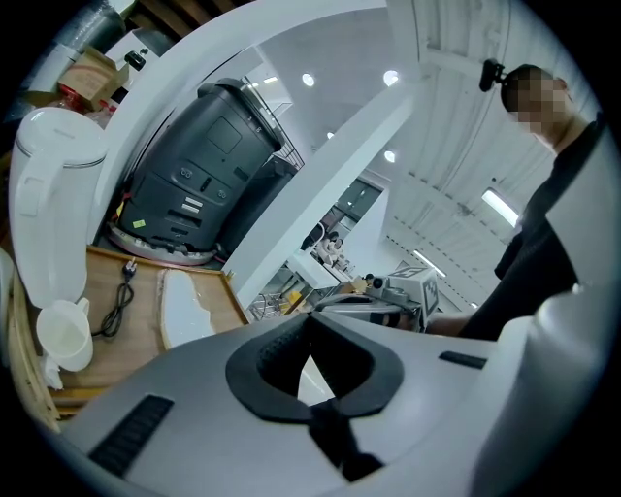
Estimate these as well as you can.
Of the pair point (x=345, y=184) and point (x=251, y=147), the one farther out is point (x=345, y=184).
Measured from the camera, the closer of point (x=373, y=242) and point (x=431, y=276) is point (x=431, y=276).
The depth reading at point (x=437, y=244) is 3.1 m.
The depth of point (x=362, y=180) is 6.1 m.
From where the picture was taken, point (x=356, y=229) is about 5.8 m away.
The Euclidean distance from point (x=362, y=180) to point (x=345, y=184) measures 6.2 m.
